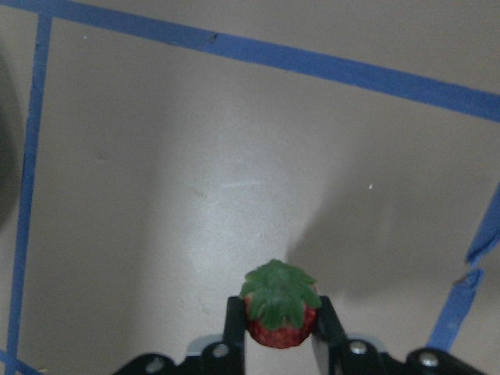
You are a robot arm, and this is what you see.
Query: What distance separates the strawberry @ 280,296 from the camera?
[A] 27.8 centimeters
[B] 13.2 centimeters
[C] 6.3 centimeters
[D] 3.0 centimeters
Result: B
